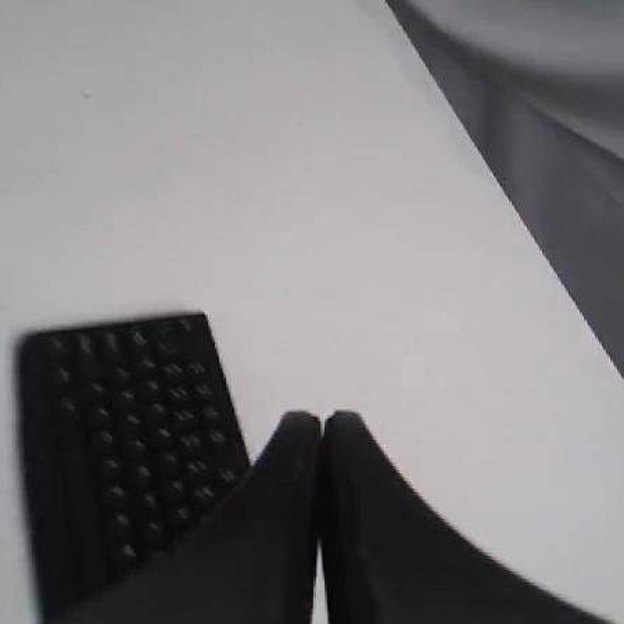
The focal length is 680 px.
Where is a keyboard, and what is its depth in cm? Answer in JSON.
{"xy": [133, 447], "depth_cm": 47.5}
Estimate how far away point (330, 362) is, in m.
0.590
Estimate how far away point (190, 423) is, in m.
0.497
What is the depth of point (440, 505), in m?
0.543
